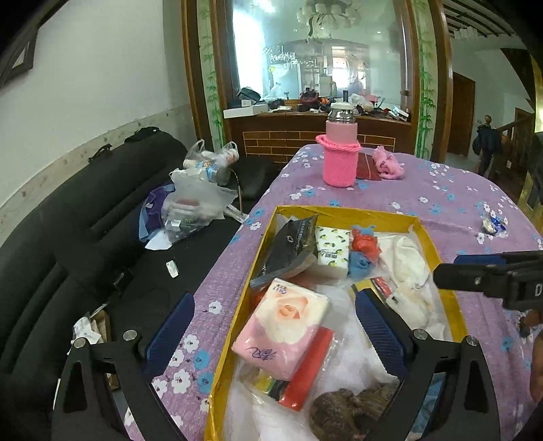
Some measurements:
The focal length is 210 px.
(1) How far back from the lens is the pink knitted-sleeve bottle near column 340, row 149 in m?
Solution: 0.385 m.
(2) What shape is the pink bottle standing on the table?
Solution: It is roughly cylindrical and upright.
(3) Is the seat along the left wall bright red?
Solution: No, the seat along the left wall is black.
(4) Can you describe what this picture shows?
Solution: A yellow-rimmed bin full of mixed items sits on a table with a floral cover, with dark gripper fingers in view and a large mirror in the background.
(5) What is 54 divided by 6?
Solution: 54 divided by 6 is 9.
